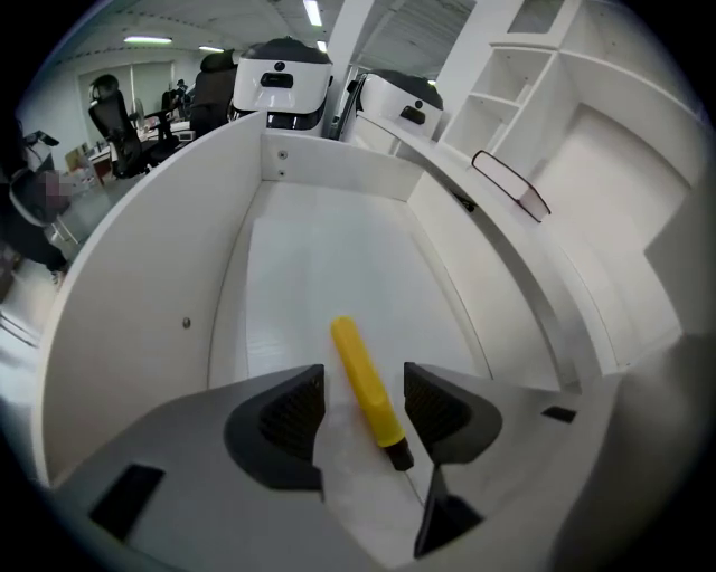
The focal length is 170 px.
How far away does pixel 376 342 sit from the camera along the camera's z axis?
0.483ft

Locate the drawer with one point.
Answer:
(147, 325)

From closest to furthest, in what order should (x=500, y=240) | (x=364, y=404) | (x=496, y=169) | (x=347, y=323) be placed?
(x=364, y=404) < (x=347, y=323) < (x=500, y=240) < (x=496, y=169)

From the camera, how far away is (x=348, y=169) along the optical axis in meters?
0.25

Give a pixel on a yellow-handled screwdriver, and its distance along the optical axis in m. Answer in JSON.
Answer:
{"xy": [361, 375], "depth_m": 0.111}

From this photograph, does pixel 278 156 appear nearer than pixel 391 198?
Yes

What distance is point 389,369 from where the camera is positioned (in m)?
0.14

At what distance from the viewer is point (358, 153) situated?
0.23m

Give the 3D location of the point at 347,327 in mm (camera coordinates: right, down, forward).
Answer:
(-10, 35, 129)

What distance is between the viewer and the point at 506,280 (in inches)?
6.33

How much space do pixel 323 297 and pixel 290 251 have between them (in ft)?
0.22

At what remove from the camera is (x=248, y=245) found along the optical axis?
0.17 m

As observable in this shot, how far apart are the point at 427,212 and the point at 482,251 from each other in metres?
0.13

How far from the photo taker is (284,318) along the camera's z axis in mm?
135

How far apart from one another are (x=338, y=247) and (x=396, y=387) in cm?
16.0

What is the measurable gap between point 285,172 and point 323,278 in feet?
0.69

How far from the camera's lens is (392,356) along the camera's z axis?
5.66 inches

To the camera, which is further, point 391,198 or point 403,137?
point 391,198

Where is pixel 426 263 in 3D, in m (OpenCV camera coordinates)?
(0.095, -0.030, 0.233)
